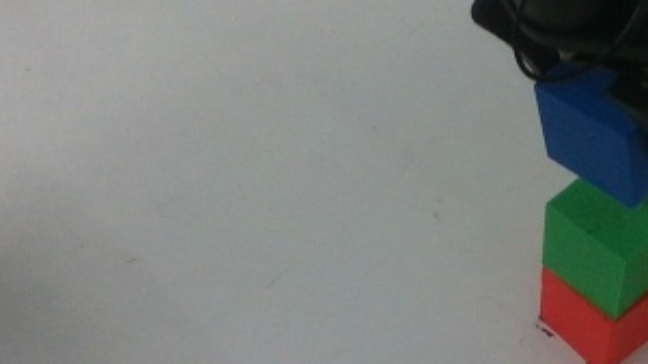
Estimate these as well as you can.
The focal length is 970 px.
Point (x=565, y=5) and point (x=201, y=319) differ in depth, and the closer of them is point (x=565, y=5).
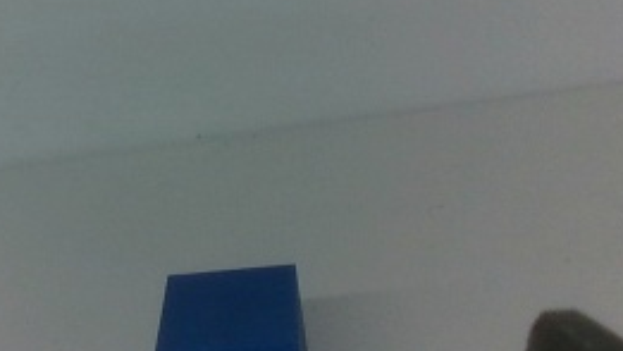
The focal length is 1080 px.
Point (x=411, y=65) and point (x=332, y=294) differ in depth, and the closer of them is point (x=332, y=294).
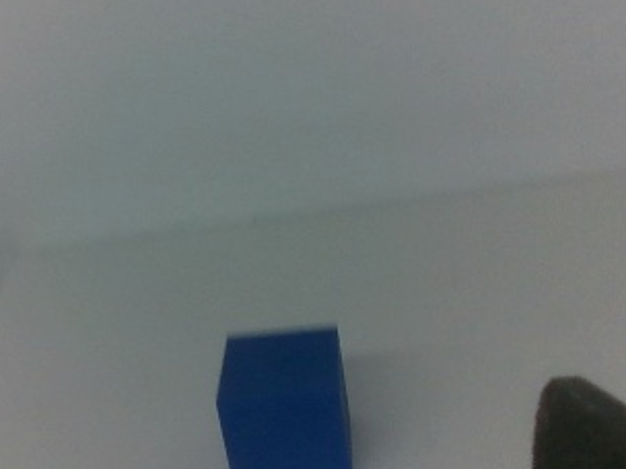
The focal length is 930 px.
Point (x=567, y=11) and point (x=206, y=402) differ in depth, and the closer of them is point (x=206, y=402).
